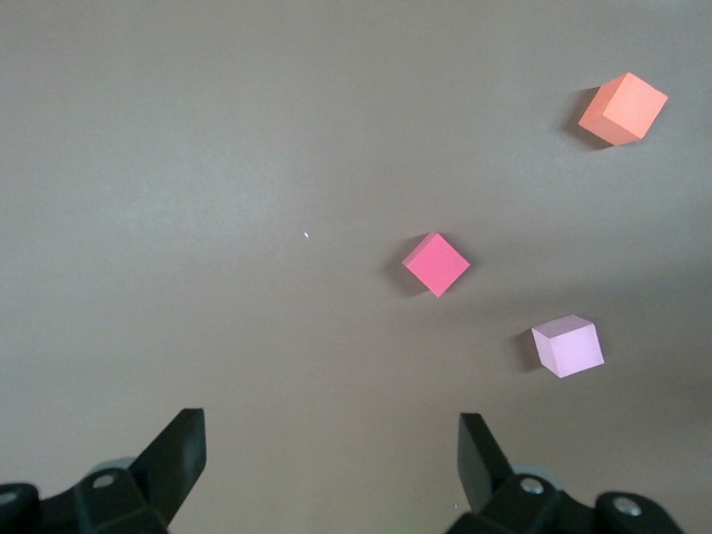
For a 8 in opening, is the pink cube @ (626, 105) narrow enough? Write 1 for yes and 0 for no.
1
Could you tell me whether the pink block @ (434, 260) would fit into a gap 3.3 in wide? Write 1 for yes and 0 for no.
1
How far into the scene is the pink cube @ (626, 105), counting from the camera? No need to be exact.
21 in
